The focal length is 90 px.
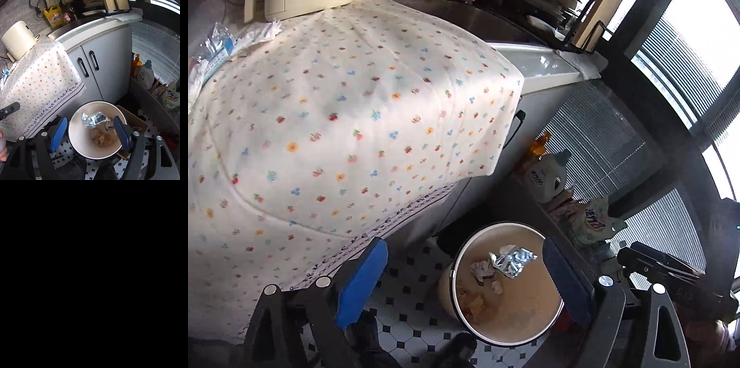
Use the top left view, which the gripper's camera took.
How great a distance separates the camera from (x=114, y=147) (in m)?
0.29

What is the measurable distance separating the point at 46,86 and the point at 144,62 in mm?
715

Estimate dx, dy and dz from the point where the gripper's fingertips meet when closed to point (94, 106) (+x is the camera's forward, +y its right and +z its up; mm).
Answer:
(248, 19, -30)

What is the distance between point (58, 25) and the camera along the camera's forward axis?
0.53m

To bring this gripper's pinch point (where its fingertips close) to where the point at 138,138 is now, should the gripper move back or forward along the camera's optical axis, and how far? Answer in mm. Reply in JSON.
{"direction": "back", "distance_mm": 67}

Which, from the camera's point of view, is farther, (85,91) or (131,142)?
(85,91)

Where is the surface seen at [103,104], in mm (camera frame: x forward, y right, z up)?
(351, 58, -62)

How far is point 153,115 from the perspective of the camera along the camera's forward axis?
0.67m

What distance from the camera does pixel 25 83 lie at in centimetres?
24.4

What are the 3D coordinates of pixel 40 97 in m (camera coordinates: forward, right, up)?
(0.313, -0.210, -0.026)

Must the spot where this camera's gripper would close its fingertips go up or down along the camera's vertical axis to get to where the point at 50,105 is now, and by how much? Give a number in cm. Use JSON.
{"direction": "down", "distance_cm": 3.0}

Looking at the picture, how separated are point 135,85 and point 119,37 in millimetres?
501

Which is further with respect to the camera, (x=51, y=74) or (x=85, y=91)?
(x=85, y=91)

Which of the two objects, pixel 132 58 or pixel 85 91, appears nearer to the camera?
pixel 85 91

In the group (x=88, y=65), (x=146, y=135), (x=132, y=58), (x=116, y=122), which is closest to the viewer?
(x=116, y=122)

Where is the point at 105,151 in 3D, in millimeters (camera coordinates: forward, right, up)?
(285, 68, -259)

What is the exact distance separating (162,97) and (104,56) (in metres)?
0.55

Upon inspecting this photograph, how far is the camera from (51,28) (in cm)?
56.5

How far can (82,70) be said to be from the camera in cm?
39.3

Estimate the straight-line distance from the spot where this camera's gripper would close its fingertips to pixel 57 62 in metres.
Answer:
0.23

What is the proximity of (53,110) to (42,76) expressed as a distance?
8.82 inches

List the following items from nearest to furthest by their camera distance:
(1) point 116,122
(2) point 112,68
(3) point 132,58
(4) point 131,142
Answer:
(4) point 131,142, (1) point 116,122, (2) point 112,68, (3) point 132,58

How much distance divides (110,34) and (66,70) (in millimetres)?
261

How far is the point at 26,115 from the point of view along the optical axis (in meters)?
0.32

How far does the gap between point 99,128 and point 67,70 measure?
0.39 meters

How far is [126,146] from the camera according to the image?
6.2 cm

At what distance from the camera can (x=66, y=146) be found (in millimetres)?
898
